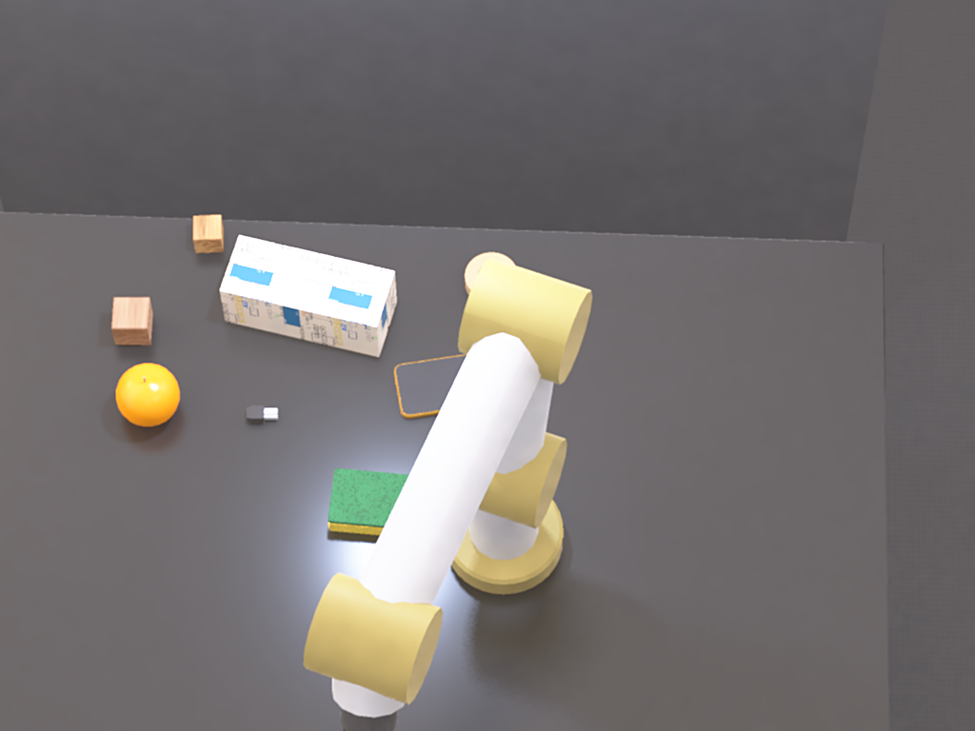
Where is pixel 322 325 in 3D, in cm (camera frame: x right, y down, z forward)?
(-19.2, -4.7, 382.2)

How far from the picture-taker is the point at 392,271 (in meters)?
3.82

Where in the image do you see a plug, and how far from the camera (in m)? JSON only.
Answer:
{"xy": [260, 414], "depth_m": 3.809}

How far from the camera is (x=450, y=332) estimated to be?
3871 millimetres

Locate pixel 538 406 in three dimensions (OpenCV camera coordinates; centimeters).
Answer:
(5.4, 4.4, 346.3)

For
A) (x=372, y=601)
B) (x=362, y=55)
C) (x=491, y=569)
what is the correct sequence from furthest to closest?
(x=362, y=55), (x=491, y=569), (x=372, y=601)

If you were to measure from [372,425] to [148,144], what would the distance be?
2.718 ft

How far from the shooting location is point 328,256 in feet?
12.58

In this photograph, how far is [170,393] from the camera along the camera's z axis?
3.78 meters

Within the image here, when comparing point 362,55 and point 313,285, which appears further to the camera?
point 362,55

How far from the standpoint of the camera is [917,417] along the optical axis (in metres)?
4.86

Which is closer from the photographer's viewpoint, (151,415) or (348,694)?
(348,694)

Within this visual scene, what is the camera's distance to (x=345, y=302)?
3805mm

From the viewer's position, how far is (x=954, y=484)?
4.81m

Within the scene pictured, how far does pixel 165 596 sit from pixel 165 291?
0.39 metres

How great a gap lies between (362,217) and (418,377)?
0.83m

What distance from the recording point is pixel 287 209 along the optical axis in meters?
4.62

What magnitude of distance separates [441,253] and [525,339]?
0.57 m
